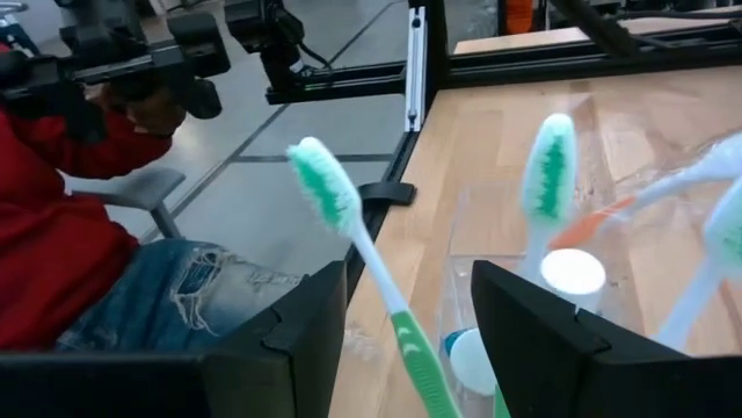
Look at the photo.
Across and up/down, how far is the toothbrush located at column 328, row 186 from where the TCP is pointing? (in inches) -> 0.9 inches to the left, then 0.9 inches up
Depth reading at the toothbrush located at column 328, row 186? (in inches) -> 4.3 inches
